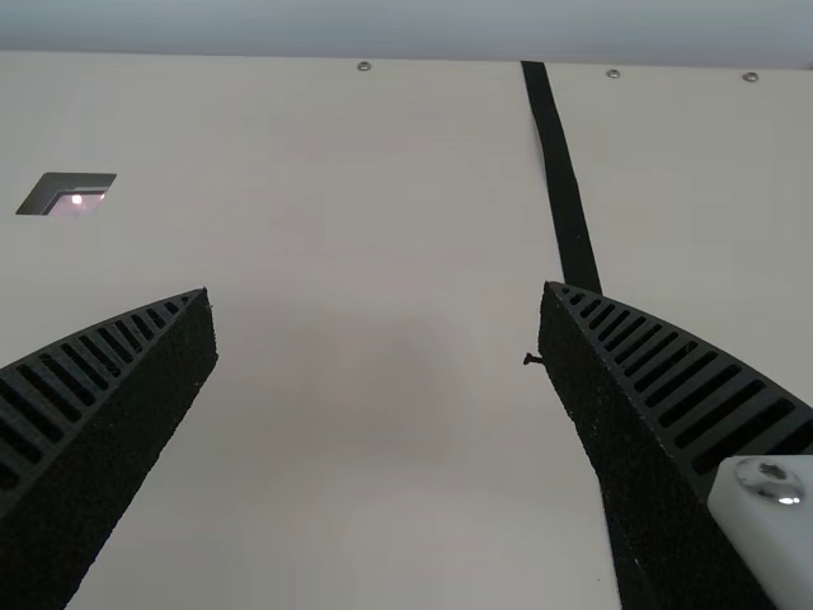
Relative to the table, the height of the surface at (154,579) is 0 cm.
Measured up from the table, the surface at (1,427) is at 20 cm.
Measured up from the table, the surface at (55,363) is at 19 cm.
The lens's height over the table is 27 cm.
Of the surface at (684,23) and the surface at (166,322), the surface at (166,322) is higher.
